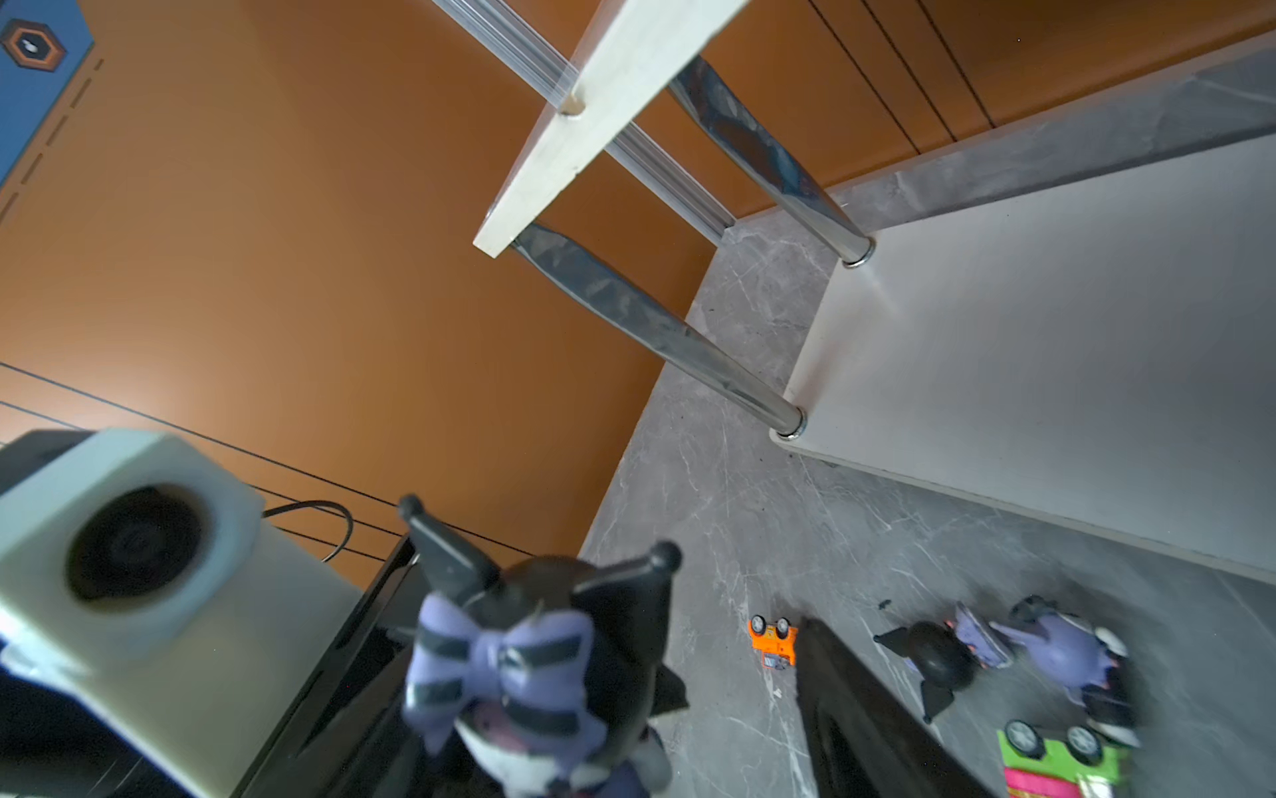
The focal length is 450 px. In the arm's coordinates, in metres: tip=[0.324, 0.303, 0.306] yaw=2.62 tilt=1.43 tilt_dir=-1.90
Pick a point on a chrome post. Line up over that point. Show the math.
Chrome post: pixel (565, 261)
Spot straight below the gripper: (618, 641)
Gap right in the picture ~ -0.043 m
Gap up in the picture ~ 0.223 m
Picture right, in the arm's axes = (cos(yaw), sin(yaw)) = (cos(2.62), sin(2.62)) = (-0.867, 0.498)
Picture up, in the arm's axes = (-sin(yaw), cos(yaw)) = (-0.498, -0.867)
Move = gap right * picture right + gap up * picture up = -0.043 * (-0.867, 0.498) + 0.223 * (-0.498, -0.867) = (-0.074, -0.215) m
New position = tip + move = (0.324, 0.303) + (-0.074, -0.215) = (0.250, 0.088) m
Length of the move = sqrt((-0.074)**2 + (-0.215)**2) = 0.227 m
Lined up already (within 0.02 m)? 0.227 >= 0.02, so no
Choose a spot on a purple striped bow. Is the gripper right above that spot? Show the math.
Purple striped bow: pixel (520, 666)
Spot straight below the gripper: (618, 641)
Gap right in the picture ~ 0.012 m (measured in the arm's xy plane; from this camera angle, the point appears left of the landing spot)
Gap up in the picture ~ -0.014 m
Picture right, in the arm's axes = (cos(yaw), sin(yaw)) = (cos(2.62), sin(2.62)) = (-0.867, 0.498)
Picture up, in the arm's axes = (-sin(yaw), cos(yaw)) = (-0.498, -0.867)
Move = gap right * picture right + gap up * picture up = 0.012 * (-0.867, 0.498) + (-0.014) * (-0.498, -0.867) = (-0.003, 0.018) m
New position = tip + move = (0.324, 0.303) + (-0.003, 0.018) = (0.321, 0.321) m
Length of the move = sqrt((-0.003)**2 + 0.018**2) = 0.018 m
Lined up (within 0.02 m)? 0.018 < 0.02, so yes
